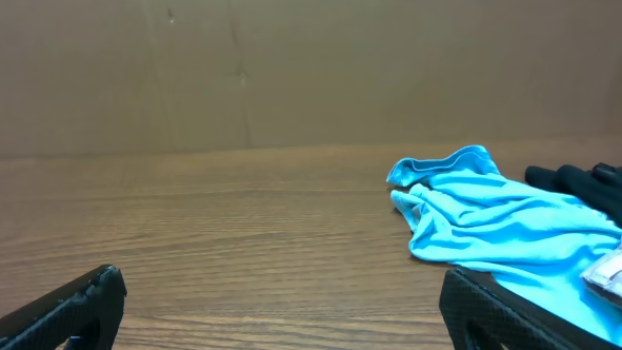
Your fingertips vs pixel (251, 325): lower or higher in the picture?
Higher

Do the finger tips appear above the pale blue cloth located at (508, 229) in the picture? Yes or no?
No

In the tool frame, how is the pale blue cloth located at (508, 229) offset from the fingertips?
Right: 23 centimeters, down: 14 centimeters and forward: 22 centimeters

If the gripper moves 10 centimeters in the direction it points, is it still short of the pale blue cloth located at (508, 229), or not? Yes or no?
Yes

